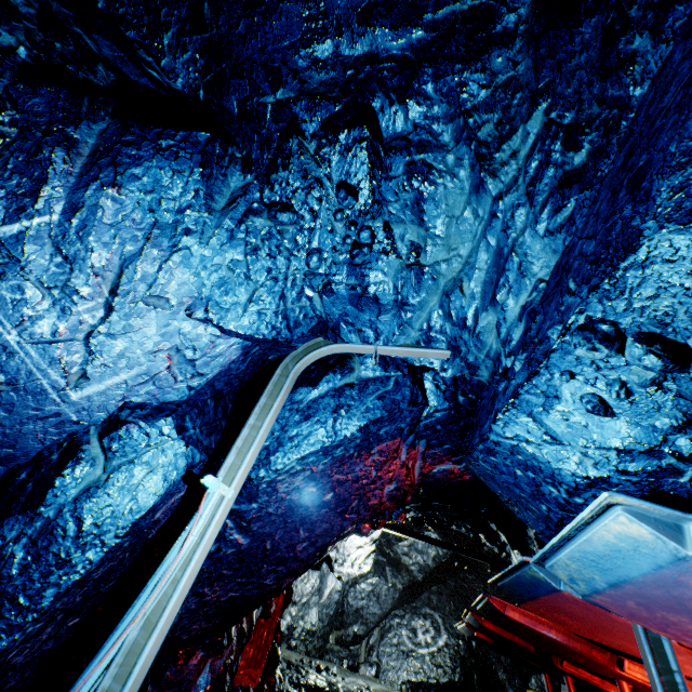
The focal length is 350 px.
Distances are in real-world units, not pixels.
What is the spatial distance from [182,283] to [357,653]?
18349mm

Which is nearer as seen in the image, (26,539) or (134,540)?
(26,539)

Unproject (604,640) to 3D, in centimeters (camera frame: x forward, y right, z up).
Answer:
(418, 313, -356)

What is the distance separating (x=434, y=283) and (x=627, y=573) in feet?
7.95

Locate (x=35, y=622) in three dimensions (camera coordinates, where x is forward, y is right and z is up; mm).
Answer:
(2400, -2157, -1917)

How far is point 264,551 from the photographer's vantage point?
370 centimetres

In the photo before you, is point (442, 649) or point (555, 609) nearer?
point (555, 609)

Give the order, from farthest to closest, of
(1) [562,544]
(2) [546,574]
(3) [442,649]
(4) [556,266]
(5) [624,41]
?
(3) [442,649], (2) [546,574], (1) [562,544], (4) [556,266], (5) [624,41]

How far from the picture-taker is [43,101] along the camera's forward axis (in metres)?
2.12

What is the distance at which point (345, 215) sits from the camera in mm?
3000

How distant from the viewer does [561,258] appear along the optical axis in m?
2.25

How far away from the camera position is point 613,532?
6.64 ft

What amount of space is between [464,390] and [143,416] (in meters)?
3.19

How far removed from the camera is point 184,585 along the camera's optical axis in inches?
96.5

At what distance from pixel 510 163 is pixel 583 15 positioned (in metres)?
0.77

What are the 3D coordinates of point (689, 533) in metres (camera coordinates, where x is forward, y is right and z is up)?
(1.74, 1.73, -0.94)

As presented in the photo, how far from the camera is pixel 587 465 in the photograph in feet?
6.82

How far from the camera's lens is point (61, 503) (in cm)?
259

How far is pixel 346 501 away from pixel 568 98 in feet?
12.8

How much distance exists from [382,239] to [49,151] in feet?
7.79

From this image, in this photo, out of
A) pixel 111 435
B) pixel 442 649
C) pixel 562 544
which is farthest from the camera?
pixel 442 649

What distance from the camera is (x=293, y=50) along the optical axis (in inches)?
97.2

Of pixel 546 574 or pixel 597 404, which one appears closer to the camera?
pixel 597 404
